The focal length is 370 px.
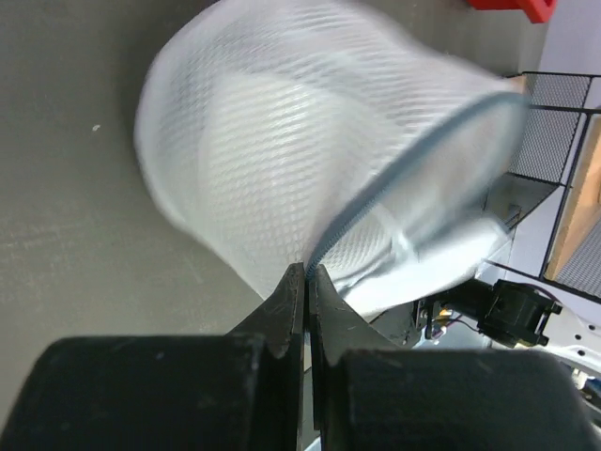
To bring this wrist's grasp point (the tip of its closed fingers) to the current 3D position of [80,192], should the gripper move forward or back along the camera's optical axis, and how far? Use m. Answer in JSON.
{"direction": "forward", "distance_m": 0.048}

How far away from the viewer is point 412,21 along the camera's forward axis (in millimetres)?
349

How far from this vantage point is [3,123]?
16.7 centimetres

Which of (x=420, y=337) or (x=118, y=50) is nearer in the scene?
(x=118, y=50)

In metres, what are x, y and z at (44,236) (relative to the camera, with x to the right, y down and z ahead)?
(-0.138, 0.005, 0.192)

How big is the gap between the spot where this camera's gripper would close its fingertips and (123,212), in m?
0.132

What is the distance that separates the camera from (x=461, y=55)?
1.412 feet

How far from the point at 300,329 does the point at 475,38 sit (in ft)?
1.582

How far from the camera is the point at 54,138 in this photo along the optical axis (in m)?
0.183

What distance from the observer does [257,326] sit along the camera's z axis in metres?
0.084

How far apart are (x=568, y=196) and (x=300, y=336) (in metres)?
0.330

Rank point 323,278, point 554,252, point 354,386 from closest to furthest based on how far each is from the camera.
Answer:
point 354,386, point 323,278, point 554,252

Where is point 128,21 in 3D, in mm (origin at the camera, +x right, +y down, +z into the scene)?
(-92, -107, 189)

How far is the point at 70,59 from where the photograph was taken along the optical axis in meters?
0.177

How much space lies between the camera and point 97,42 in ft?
0.599

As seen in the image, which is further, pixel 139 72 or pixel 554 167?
pixel 554 167

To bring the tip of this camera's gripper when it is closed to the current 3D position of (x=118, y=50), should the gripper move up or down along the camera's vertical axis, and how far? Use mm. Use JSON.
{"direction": "up", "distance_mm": 111}

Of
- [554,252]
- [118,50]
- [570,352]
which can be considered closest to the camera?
[118,50]

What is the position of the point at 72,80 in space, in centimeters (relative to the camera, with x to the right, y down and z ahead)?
(-11.6, -7.3, 18.1)

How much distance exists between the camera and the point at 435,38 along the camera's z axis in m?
0.383

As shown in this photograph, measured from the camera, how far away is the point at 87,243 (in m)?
0.208

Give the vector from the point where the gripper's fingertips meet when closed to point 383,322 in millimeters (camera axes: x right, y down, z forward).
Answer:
(105, 112, 347)

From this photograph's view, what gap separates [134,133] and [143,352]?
0.205m

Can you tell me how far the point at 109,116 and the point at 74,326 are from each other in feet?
0.410

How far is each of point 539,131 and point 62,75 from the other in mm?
627

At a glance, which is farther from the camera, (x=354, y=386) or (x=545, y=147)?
(x=545, y=147)

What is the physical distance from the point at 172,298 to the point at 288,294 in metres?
0.178
